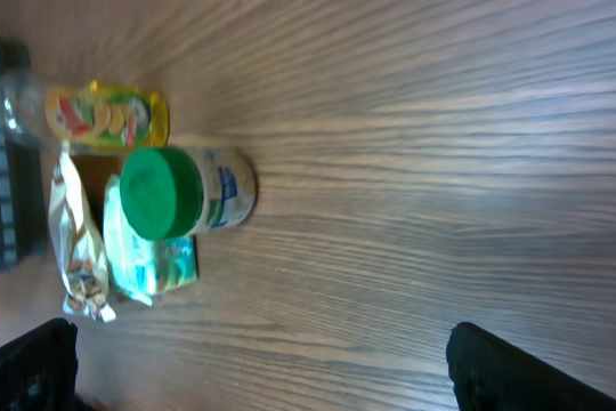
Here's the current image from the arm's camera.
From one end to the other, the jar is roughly 3.9 inches.
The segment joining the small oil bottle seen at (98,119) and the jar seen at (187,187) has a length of 4.9 inches.
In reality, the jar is 2.3 inches wide.
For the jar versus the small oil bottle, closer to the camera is the jar.
